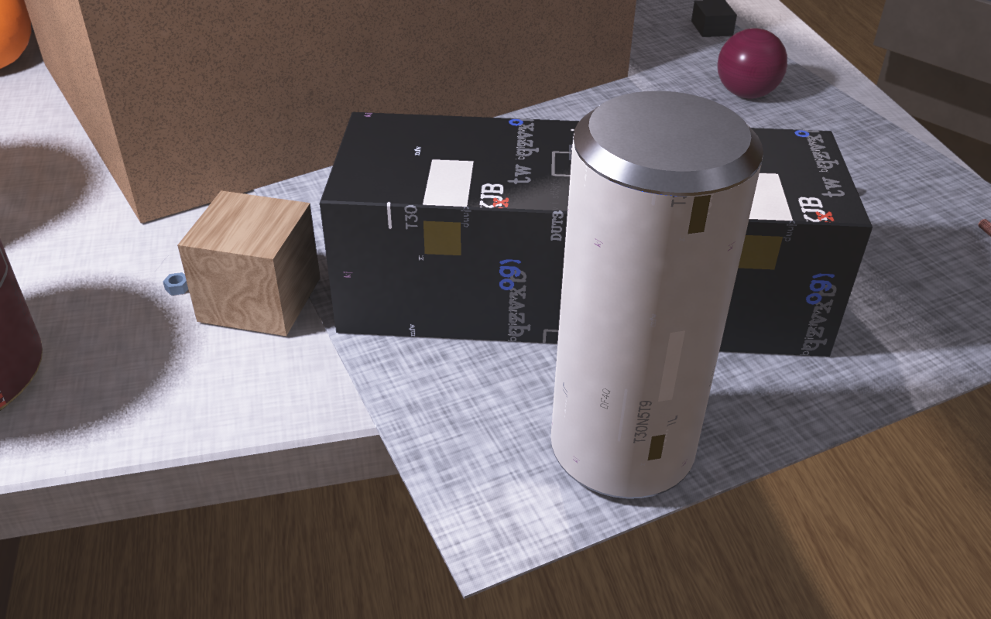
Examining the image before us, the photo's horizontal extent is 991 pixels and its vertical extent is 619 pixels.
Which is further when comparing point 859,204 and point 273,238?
point 273,238

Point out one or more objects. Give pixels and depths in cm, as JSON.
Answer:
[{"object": "can", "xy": [647, 285], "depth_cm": 26.7}, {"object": "cube", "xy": [251, 262], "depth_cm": 37.3}]

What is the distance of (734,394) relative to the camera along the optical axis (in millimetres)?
373

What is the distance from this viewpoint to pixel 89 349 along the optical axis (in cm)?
39.0

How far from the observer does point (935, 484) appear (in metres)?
1.334

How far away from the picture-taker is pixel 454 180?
1.201 ft

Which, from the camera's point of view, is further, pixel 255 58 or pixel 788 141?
pixel 255 58

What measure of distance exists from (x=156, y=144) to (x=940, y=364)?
1.173ft

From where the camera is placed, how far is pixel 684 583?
1.206m

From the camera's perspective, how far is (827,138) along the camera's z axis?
39.5cm

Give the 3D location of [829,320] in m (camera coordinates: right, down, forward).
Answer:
(0.133, 0.004, 0.377)

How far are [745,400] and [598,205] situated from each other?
5.74 inches

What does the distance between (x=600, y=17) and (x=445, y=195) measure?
0.236m

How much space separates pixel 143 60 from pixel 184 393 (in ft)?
0.497

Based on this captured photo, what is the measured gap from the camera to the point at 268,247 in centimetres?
37.5

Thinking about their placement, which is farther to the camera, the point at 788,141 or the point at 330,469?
the point at 788,141

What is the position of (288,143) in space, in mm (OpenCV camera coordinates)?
(-105, -84, 476)

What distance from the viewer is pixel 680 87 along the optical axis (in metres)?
0.571
